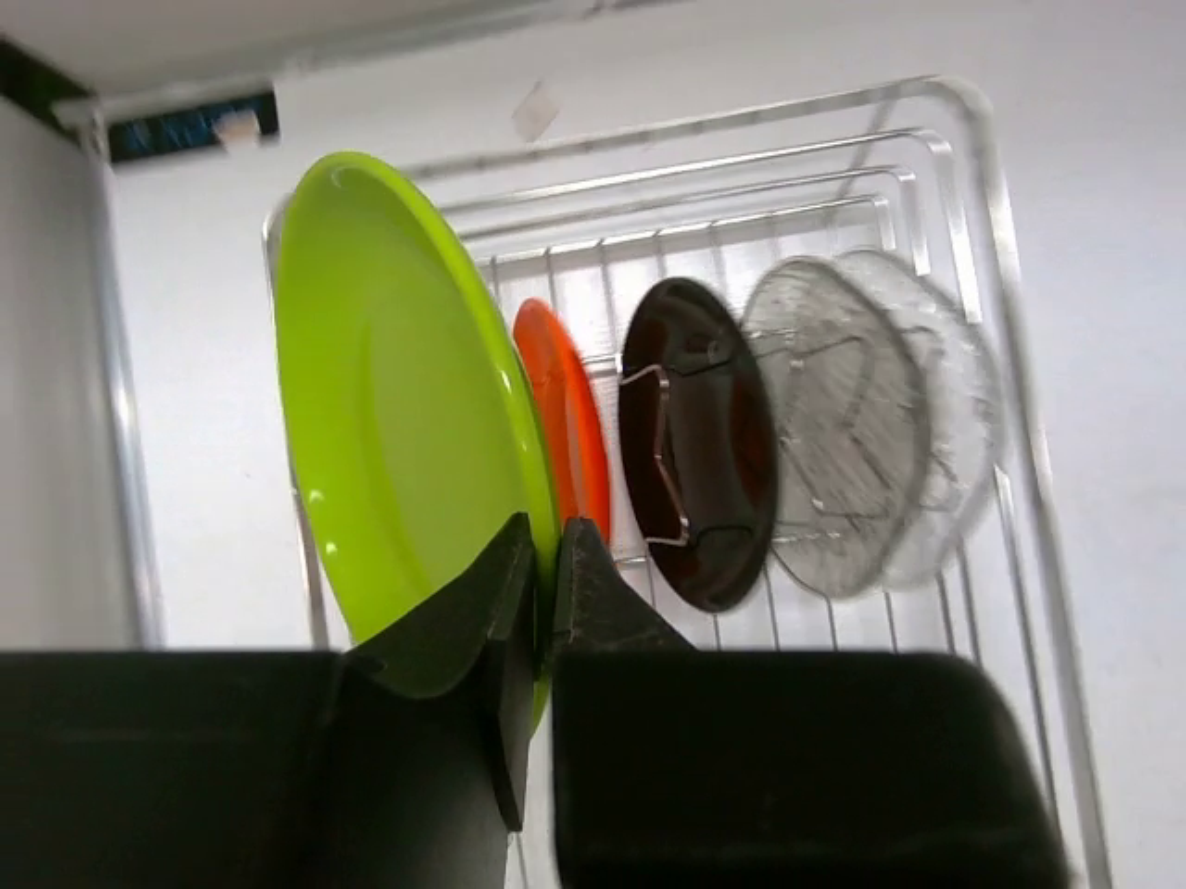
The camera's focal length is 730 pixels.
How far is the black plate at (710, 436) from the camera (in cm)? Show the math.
Physical span: about 14.4 cm
Opposite edges: (674, 278), (721, 609)
Apparent span = sqrt((721 - 674)^2 + (609 - 278)^2) = 334 px
Depth = focal length * physical span / apparent span = 730 * 14.4 / 334 = 31.5 cm
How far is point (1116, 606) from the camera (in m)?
0.385
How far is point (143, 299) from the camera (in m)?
0.436
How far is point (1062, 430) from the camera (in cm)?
38.8
